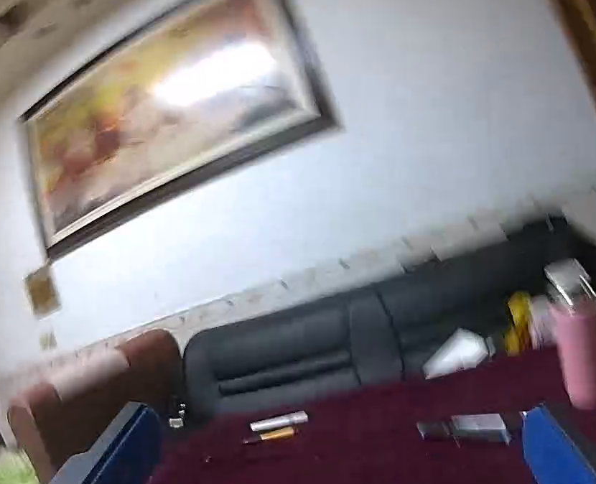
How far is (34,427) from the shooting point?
3.963ft

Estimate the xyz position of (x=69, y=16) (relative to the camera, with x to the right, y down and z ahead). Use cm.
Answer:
(-137.1, -135.4, 212.8)

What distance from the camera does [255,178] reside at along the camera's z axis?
78.03 inches

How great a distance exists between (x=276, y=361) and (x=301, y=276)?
1.347ft

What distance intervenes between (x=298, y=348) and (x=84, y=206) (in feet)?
4.799

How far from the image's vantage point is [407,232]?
181.2 cm

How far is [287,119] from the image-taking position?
6.316ft

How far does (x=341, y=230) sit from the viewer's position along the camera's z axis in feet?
6.198

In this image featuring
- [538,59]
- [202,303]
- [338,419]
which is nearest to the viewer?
[338,419]

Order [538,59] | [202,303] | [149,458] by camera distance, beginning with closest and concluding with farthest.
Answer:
[149,458] < [538,59] < [202,303]

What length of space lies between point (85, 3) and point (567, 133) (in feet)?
8.493

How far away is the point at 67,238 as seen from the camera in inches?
91.15

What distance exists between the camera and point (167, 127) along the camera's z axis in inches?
82.46

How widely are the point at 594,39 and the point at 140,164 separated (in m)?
2.111

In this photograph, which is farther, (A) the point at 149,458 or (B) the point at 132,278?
(B) the point at 132,278

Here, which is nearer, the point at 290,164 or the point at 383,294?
the point at 383,294

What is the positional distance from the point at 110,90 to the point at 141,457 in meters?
2.485

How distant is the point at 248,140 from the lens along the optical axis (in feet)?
6.498

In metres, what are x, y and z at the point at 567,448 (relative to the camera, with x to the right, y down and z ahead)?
(0.061, 0.046, 0.079)

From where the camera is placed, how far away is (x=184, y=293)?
2.115 metres

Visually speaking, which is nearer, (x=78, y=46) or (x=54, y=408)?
(x=54, y=408)

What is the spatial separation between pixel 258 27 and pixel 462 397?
187.8cm

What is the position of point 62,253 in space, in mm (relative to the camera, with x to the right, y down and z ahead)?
(-1383, 41, 2337)
